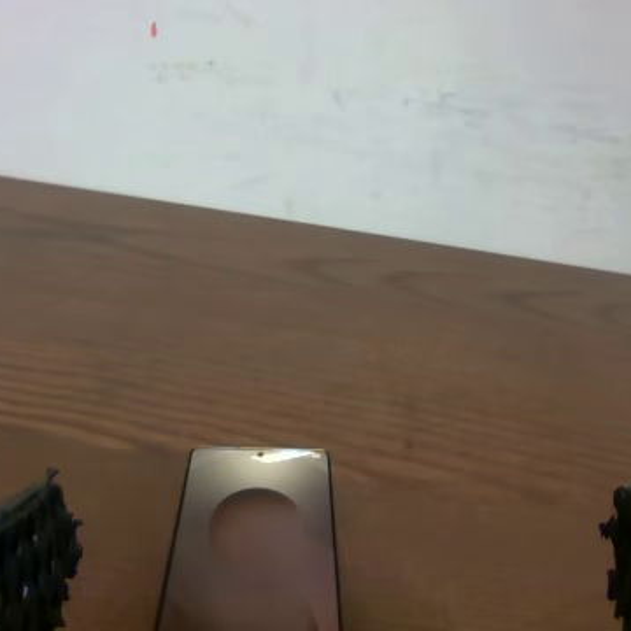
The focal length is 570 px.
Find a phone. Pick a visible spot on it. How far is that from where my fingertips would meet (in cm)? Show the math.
Where the fingertips would meet: pixel (351, 518), depth ≈ 9.5 cm
Phone: pixel (253, 581), depth ≈ 25.7 cm
Forward = object depth - fingertip depth = 25.7 - 9.5 = 16.2 cm
Right of the fingertips ≈ -4.6 cm
Down from the fingertips ≈ 8.6 cm
Distance = sqrt(forward^2 + right^2 + down^2) = sqrt(16.2^2 + (-4.6)^2 + 8.6^2) = 18.9 cm
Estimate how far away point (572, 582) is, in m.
0.284
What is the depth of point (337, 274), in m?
0.518
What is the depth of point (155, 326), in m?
0.406
